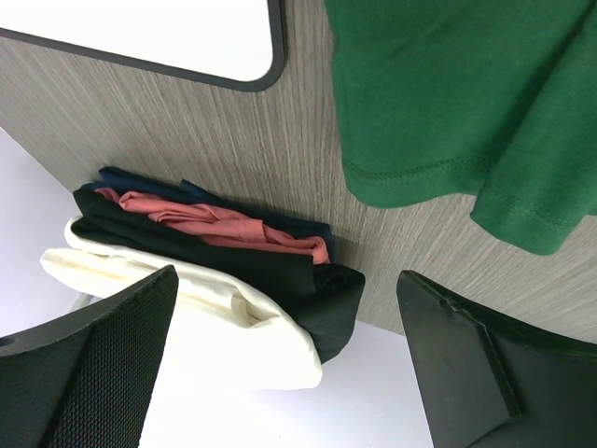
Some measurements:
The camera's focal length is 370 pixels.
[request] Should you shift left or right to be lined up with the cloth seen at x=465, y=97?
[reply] Right, no doubt.
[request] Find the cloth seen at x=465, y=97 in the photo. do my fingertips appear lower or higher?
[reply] The fingertips are lower in the photo.
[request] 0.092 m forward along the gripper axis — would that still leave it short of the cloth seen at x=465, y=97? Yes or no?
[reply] no
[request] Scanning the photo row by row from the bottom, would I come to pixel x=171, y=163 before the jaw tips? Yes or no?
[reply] No.
